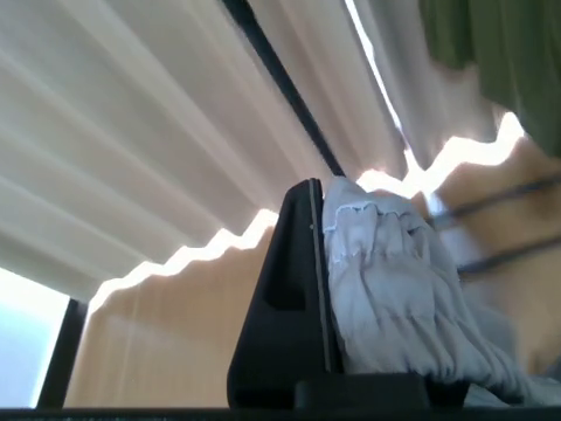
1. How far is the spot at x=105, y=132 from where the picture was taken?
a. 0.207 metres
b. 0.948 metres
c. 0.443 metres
b
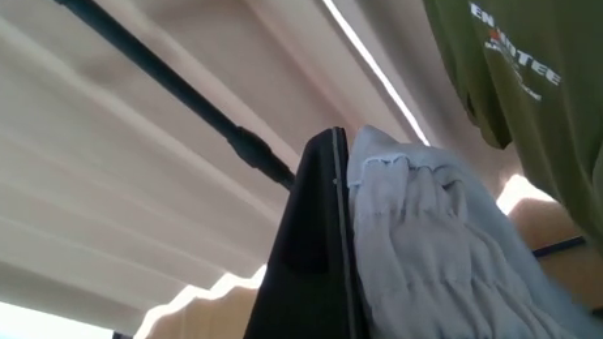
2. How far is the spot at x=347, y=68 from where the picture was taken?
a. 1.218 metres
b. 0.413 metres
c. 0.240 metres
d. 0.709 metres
d
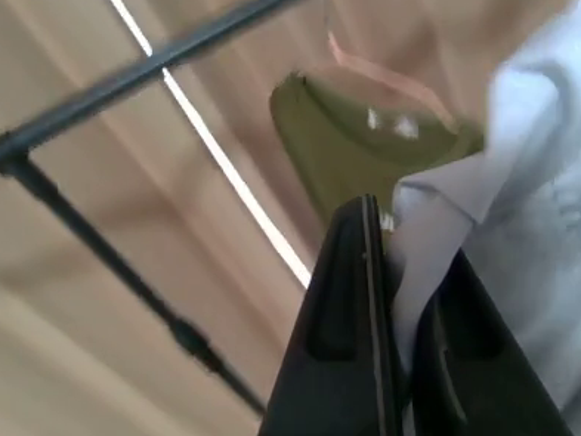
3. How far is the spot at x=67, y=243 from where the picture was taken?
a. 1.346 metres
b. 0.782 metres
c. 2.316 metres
b
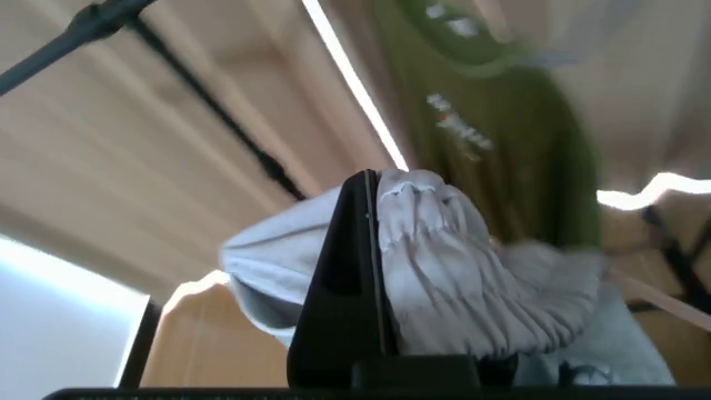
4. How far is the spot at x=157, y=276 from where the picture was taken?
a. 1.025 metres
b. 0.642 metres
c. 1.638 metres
c
